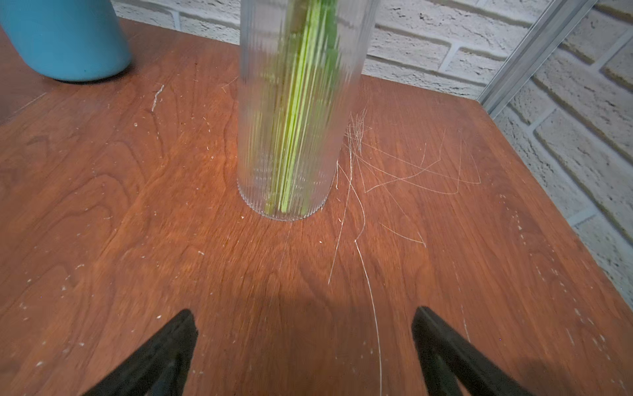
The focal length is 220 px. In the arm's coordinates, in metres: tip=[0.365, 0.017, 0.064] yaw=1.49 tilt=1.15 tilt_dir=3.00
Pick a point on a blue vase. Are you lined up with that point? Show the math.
Blue vase: at (67, 37)
Spot straight below the gripper: (288, 342)
Gap right in the image ≈ -0.229 m
Gap up in the image ≈ 0.229 m
Image right, in the arm's axes = (cos(yaw), sin(yaw)) = (cos(1.49), sin(1.49)) = (0.081, 0.997)
Image up, in the arm's axes = (-sin(yaw), cos(yaw)) = (-0.997, 0.081)
Move = gap right × image right + gap up × image up = -0.229 × (0.081, 0.997) + 0.229 × (-0.997, 0.081) = (-0.247, -0.210) m
Goal = tip + move = (0.365, 0.017) + (-0.247, -0.210) = (0.118, -0.193) m
Length of the move = √((-0.247)² + (-0.210)²) = 0.324 m
Lined up (within 0.02 m)? 0.324 ≥ 0.02, so no
